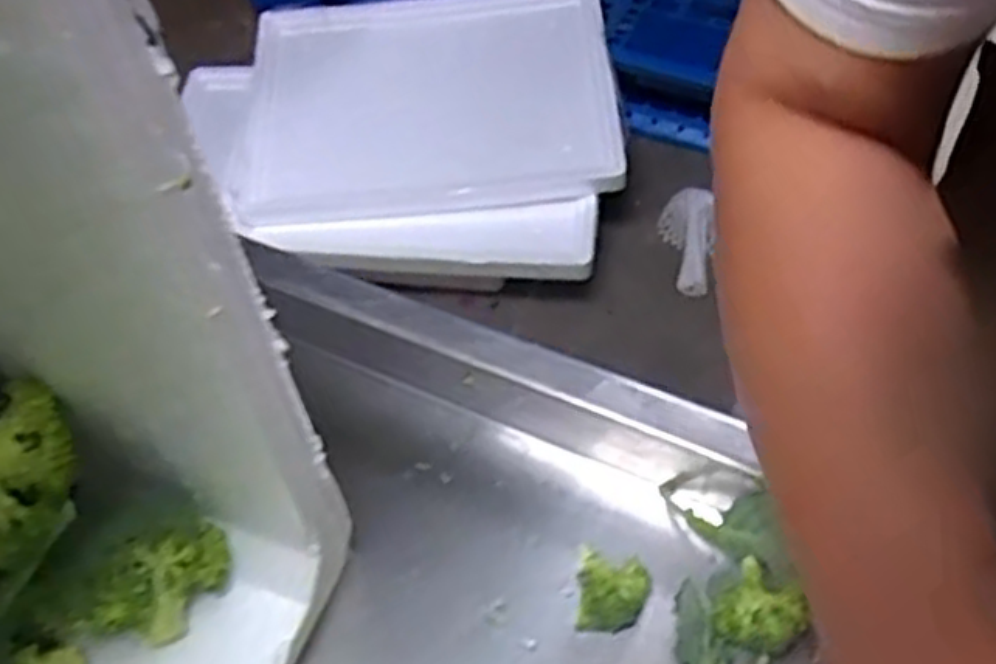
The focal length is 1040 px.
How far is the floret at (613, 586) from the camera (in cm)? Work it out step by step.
Endpoints: (594, 550), (594, 632)
Physical size ≈ 3.4 cm
Apparent size = 632 − 550 = 82 px
Distance from the camera = focal length × physical size ÷ apparent size = 1040 × 3.4 ÷ 82 = 43.1 cm
